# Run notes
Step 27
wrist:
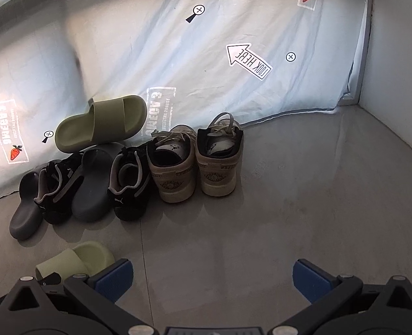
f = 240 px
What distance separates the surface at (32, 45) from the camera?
41.6 cm or so.

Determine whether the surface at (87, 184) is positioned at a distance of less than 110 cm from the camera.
yes

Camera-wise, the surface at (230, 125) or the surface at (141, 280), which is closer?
That's the surface at (141, 280).

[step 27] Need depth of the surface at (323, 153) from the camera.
Its depth is about 55.5 cm.

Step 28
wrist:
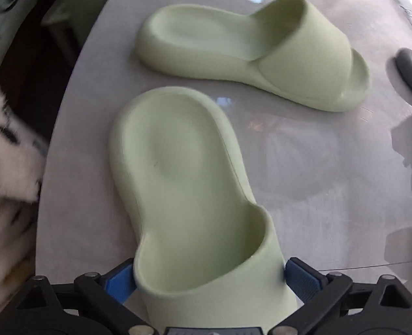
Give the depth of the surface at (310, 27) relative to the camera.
Somewhere near 17.9 cm.

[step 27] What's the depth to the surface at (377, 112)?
About 68.3 cm.

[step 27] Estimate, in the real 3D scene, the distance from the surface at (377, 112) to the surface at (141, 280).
About 85.9 cm apart.

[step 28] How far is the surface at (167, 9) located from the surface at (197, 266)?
My estimate is 25.5 cm.

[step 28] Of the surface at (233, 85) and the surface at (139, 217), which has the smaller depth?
The surface at (139, 217) is nearer the lens.

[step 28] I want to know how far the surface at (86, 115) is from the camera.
21.6 cm or so.

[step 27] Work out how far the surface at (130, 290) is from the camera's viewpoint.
Roughly 34.0 cm from the viewpoint.

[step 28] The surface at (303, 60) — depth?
19.6 cm.

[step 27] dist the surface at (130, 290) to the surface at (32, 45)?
Best guess: 57.7 cm.

